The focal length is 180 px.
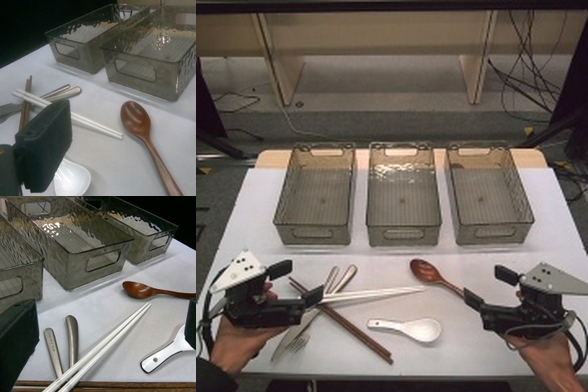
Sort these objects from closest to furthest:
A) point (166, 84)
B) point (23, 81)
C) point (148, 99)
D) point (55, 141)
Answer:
point (55, 141), point (166, 84), point (148, 99), point (23, 81)

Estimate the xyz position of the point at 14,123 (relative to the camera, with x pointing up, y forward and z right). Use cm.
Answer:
(-4.7, 34.2, -15.0)

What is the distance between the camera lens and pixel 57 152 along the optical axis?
80mm

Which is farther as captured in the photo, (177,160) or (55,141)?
(177,160)

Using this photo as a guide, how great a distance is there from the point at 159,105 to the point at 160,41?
24.0 centimetres

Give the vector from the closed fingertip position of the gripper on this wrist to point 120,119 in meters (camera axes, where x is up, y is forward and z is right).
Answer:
(-0.028, 0.176, 0.015)

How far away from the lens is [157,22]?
449mm

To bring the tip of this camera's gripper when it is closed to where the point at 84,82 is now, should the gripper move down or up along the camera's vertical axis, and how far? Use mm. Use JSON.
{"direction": "up", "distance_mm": 39}

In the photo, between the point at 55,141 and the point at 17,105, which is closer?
the point at 55,141

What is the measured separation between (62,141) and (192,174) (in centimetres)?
18.1

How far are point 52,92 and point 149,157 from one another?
0.804ft

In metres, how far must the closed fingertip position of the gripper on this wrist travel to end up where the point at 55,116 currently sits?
0.051

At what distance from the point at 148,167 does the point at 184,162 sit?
45mm

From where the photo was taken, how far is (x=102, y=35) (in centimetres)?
38.4

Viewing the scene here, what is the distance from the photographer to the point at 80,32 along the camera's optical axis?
52.2 cm

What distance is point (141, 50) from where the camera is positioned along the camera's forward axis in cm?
43.3

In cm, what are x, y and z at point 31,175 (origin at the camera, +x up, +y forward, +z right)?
(-2.8, 6.7, -2.4)

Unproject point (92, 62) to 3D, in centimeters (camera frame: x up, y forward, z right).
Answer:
(7.7, 38.7, -1.2)

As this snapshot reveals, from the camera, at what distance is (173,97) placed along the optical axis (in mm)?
280

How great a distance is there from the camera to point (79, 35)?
1.722ft

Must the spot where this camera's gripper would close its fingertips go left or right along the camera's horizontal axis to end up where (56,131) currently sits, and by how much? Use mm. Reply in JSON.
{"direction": "left", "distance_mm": 40}

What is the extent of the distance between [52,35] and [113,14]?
0.239 meters

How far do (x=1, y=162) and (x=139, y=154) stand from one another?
0.201 m

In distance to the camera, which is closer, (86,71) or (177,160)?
(177,160)

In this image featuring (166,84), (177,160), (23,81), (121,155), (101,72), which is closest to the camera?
(177,160)

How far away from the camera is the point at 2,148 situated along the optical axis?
66mm

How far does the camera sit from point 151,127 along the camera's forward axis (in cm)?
25.9
